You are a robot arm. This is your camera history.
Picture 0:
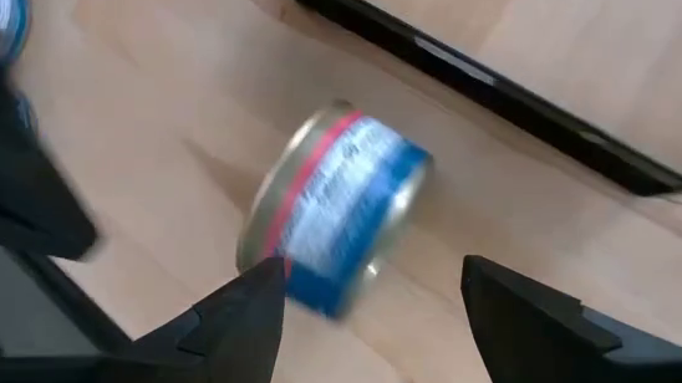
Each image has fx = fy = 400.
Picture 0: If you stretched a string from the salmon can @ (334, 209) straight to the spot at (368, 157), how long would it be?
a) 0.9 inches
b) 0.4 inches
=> a
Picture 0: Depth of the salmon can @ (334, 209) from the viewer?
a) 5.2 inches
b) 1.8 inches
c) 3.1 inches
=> a
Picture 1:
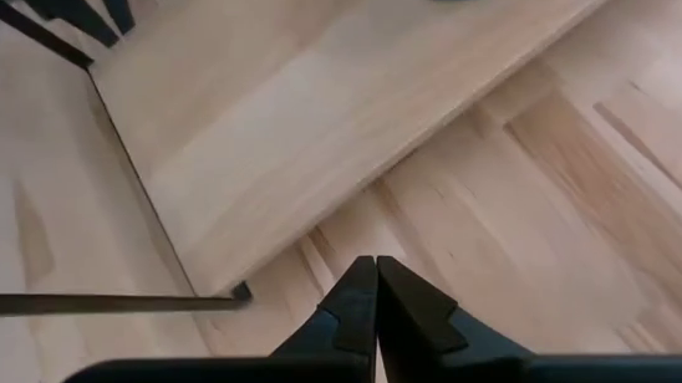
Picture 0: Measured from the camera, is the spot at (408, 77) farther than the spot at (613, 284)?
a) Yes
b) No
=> a
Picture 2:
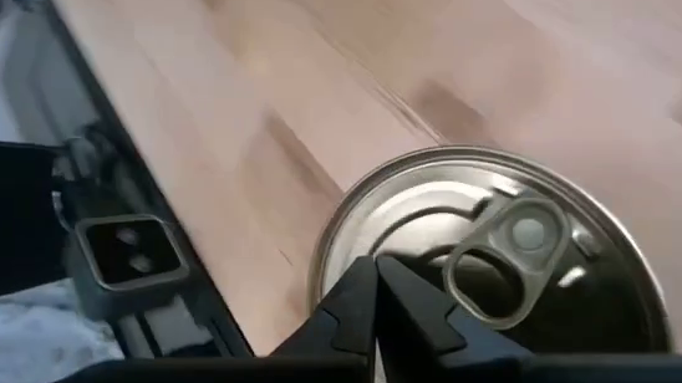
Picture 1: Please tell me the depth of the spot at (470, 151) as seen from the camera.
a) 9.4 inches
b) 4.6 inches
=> a
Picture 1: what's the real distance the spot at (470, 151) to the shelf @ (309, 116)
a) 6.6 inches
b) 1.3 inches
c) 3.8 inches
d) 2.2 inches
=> c
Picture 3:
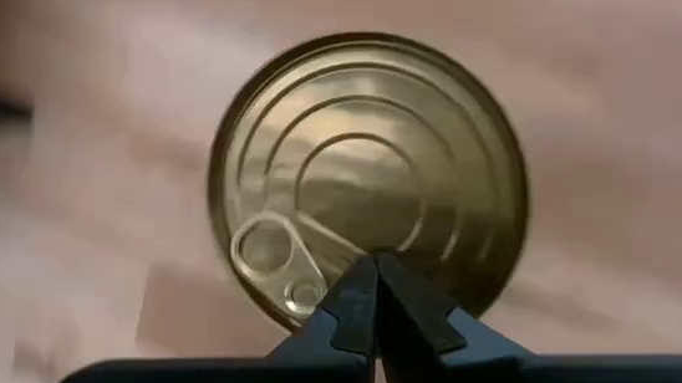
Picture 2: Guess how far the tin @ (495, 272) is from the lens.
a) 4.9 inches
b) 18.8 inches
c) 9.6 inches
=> a
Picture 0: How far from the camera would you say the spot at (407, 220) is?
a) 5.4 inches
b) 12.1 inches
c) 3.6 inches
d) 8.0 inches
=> d
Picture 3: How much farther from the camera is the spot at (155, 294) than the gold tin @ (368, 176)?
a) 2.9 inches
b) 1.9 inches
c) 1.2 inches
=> c
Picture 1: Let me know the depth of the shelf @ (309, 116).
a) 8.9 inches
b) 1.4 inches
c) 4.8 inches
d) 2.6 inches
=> a
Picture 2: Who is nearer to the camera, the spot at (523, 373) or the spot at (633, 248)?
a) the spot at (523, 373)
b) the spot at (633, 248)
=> a
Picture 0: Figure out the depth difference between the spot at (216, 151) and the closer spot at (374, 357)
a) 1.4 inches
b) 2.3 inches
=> a
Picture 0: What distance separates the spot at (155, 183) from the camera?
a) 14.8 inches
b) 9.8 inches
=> b
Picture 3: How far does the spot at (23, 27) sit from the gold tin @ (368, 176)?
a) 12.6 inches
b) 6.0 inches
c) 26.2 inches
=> b
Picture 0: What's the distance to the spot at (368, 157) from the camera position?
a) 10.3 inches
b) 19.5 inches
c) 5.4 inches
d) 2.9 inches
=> c
